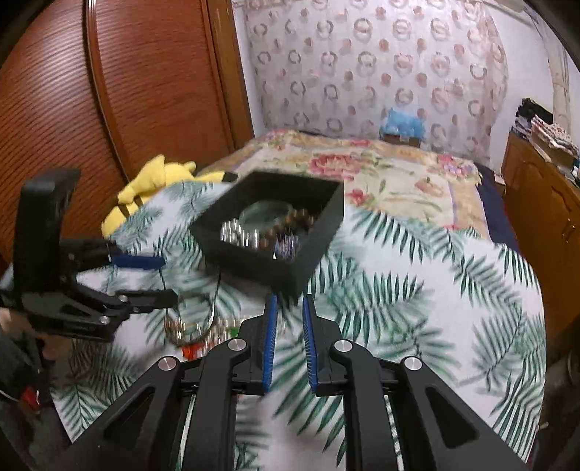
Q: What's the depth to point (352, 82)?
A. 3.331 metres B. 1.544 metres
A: B
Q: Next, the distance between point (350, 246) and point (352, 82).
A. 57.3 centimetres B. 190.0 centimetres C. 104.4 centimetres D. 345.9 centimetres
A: B
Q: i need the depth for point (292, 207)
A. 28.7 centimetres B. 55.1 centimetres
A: A
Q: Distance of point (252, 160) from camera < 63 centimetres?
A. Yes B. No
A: B
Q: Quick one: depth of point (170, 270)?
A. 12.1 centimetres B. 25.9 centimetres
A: B
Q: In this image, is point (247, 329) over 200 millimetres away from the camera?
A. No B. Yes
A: A
